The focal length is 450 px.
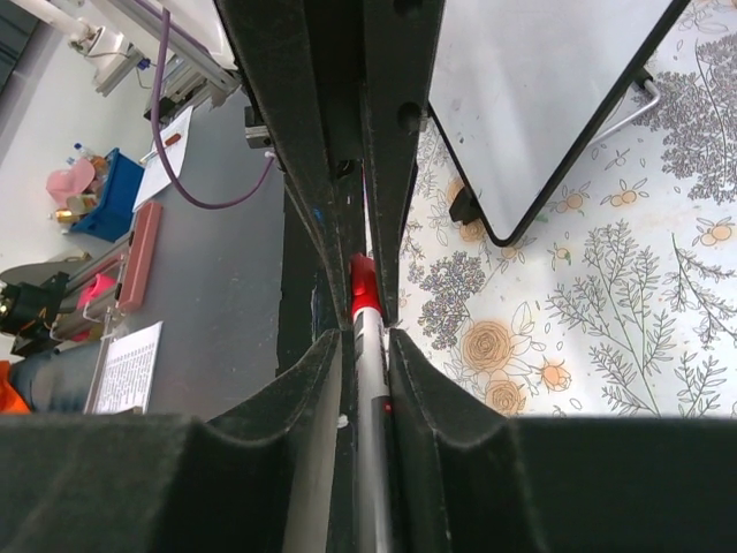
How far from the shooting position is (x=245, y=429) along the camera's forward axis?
0.070m

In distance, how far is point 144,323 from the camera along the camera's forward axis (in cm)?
70.8

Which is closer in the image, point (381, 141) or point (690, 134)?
point (381, 141)

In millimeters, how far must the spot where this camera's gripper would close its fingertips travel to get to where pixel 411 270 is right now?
267

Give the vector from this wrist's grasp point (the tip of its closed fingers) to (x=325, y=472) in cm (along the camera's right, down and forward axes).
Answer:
(-0.9, 2.4, -4.7)

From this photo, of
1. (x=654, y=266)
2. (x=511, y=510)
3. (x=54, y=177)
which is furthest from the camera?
(x=54, y=177)

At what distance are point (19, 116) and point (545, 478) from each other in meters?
2.848

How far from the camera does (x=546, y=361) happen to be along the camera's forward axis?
310mm

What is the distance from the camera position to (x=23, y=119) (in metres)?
2.173

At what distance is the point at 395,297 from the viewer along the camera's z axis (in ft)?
0.558

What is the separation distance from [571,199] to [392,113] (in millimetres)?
248

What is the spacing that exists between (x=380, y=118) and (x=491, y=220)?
0.722 feet

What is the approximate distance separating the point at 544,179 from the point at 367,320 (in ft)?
0.610

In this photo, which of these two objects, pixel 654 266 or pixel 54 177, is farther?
pixel 54 177

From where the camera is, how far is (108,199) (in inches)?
85.68

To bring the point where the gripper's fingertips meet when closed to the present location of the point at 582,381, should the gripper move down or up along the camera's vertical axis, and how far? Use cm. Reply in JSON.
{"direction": "down", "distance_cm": 4.6}

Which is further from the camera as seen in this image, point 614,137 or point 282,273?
point 282,273

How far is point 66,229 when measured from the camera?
7.307 feet

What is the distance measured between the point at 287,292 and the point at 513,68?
0.320 meters

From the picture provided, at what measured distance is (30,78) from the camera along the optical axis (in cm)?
222.5

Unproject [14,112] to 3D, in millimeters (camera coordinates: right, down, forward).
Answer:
(-1705, -813, 2151)

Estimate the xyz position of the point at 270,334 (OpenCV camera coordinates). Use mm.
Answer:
(-110, 59, 504)

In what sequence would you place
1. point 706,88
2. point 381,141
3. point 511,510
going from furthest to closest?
point 706,88 → point 381,141 → point 511,510

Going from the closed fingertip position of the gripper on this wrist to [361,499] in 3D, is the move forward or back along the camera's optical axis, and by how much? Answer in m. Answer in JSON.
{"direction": "back", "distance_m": 0.049}

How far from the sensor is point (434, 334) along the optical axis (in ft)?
1.221

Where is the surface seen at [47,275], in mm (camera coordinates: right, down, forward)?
(-741, -13, 1033)

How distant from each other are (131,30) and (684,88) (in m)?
1.025
